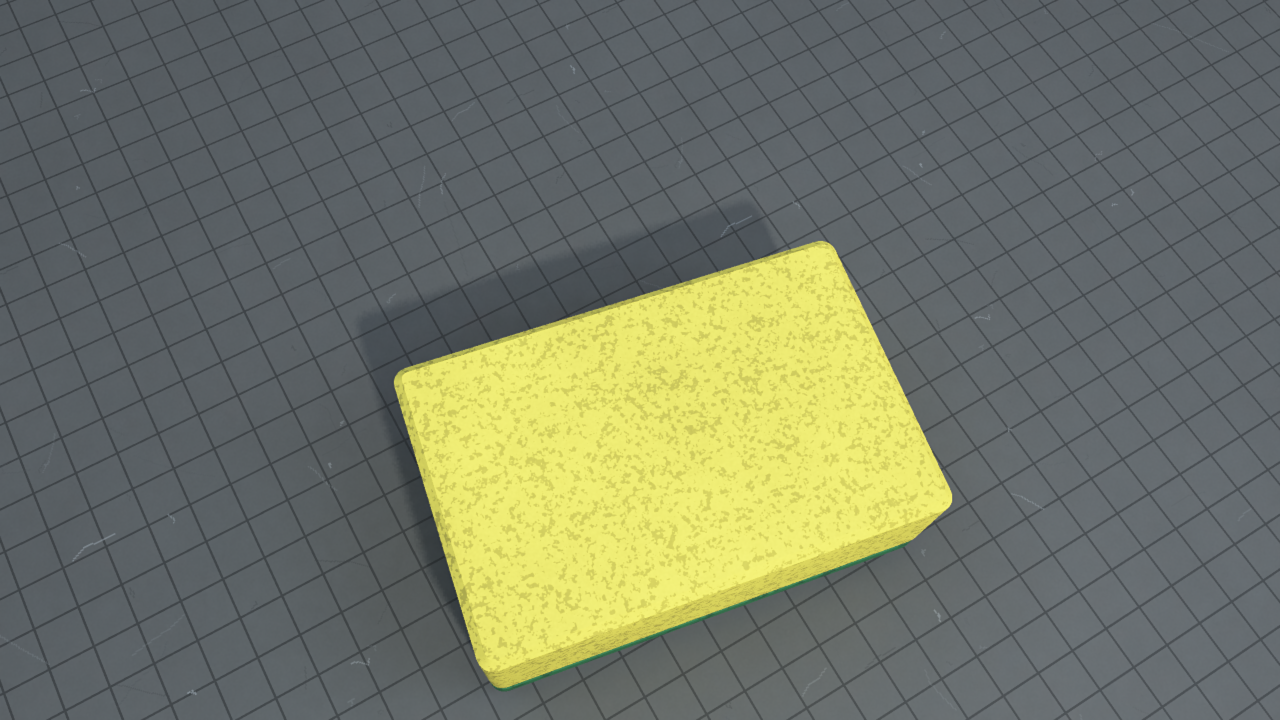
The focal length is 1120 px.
1. Is it the case that point (935, 97) is closer to the camera than the sponge at (665, 461)? True or false?
False.
2. So how far away from us is point (736, 611) in this picture?
0.268 m.
3. What's the distance to point (781, 93) from the camera position?
0.327 m.
